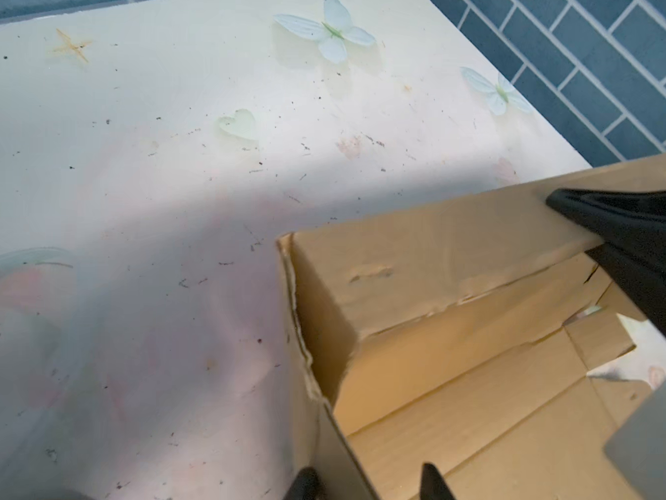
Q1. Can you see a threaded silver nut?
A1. no

Q2. Point to an adjoining wall. Not visible? Then just say skip.
A2. column 442, row 250

Q3. Locate a raised side wall and estimate the distance from the camera (m). Not visible? Then just say skip.
A3. column 339, row 476, 0.073 m

